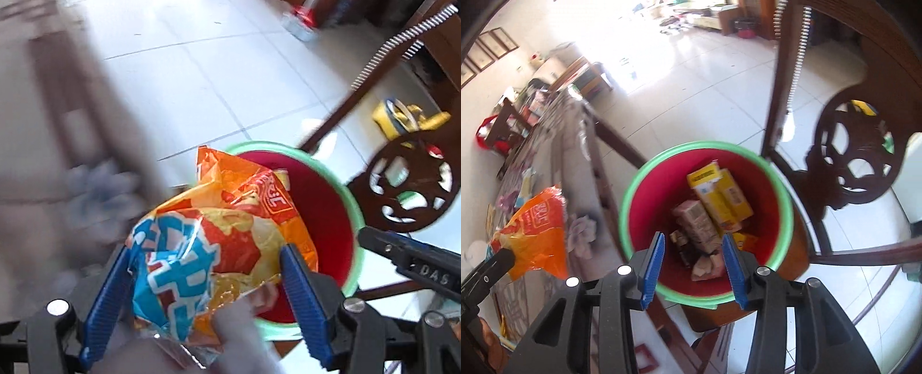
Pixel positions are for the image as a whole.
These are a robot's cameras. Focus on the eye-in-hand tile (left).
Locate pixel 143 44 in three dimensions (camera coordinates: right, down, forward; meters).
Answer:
(-0.426, -0.710, 1.288)

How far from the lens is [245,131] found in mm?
1265

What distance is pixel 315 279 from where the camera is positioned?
0.097 metres

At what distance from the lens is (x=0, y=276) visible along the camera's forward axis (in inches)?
6.05

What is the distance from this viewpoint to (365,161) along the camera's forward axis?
148.1 centimetres

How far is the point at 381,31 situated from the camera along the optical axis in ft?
8.153

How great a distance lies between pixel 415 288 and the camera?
0.420 m

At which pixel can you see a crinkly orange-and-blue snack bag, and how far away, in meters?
(210,247), 0.109 meters

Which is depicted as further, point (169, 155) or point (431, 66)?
point (431, 66)

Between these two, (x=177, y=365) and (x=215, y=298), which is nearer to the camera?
(x=215, y=298)

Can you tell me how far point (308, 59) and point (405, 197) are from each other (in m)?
1.505

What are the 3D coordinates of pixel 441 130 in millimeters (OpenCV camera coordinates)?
(334, -83, 362)

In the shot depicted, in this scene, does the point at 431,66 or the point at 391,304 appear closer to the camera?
the point at 391,304

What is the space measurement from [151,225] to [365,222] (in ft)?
1.618

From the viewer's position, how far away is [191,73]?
1301mm

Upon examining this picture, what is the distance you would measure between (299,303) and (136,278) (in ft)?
0.204

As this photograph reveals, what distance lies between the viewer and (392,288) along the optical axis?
0.463 metres

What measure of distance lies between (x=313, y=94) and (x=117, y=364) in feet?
5.350
